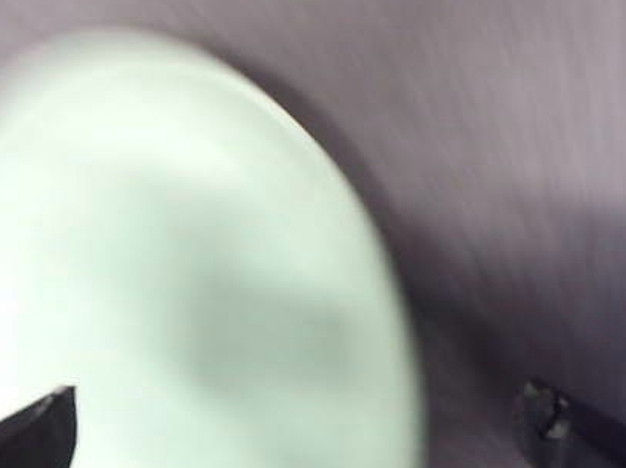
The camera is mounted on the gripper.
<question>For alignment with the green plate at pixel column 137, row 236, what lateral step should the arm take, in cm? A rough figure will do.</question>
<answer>5cm to the left</answer>
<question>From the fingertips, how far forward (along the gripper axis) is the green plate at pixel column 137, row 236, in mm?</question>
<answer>101mm</answer>
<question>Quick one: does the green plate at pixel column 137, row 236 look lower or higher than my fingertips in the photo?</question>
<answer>higher</answer>
